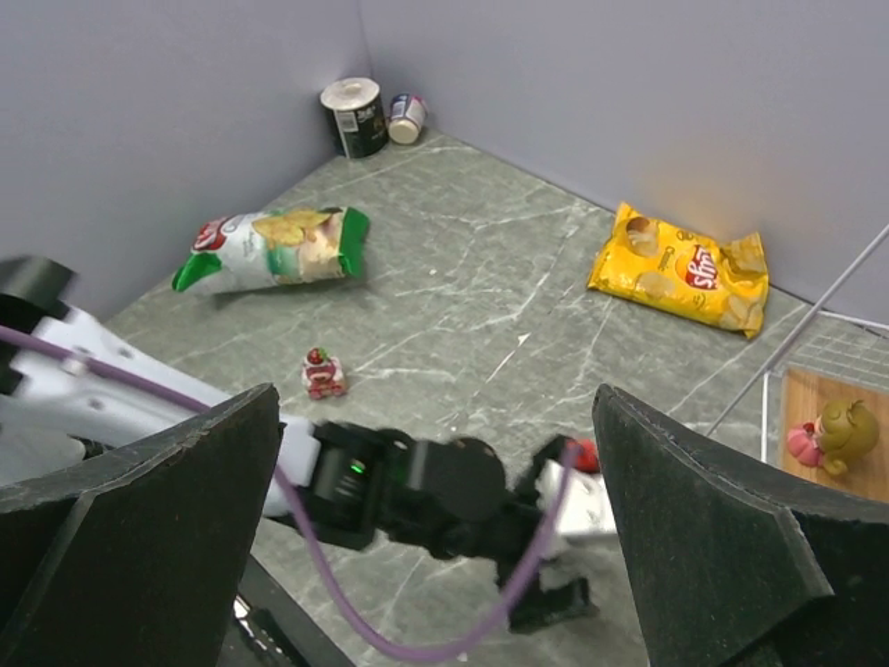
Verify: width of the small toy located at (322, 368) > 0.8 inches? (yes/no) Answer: Yes
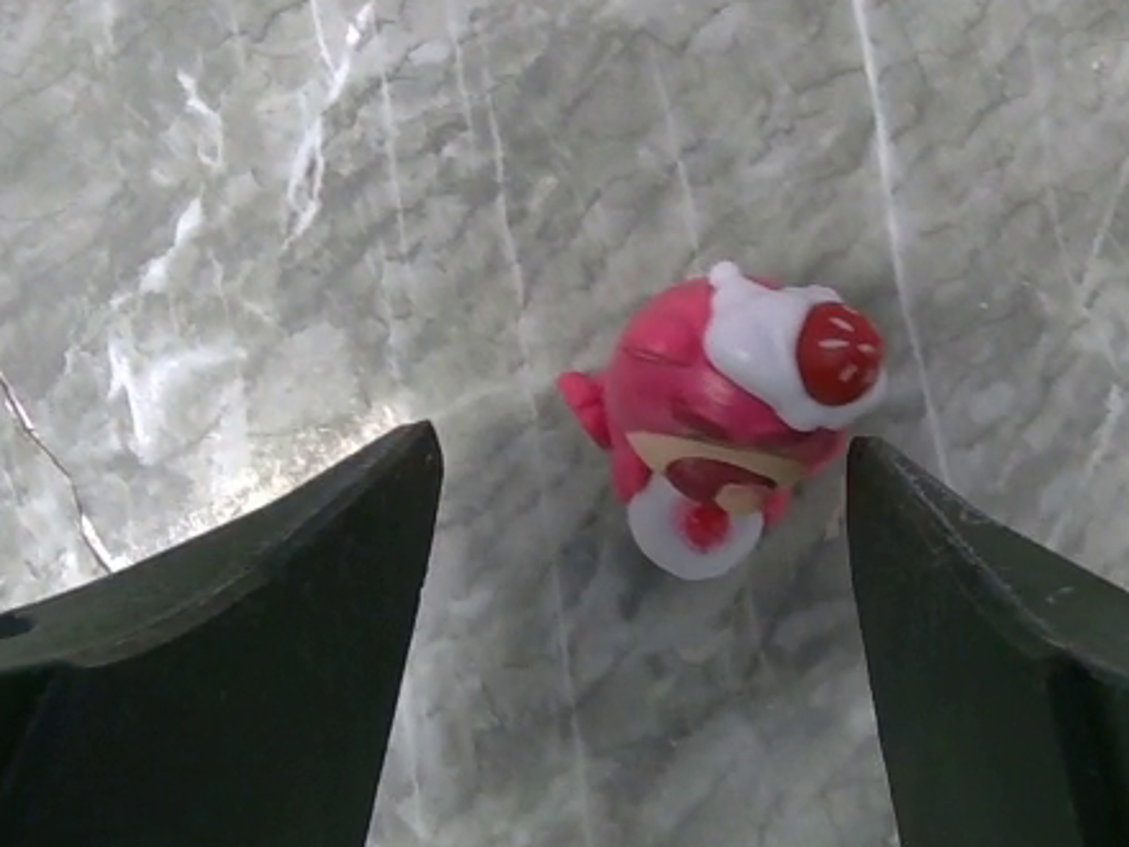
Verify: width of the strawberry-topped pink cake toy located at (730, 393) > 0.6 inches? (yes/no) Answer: Yes
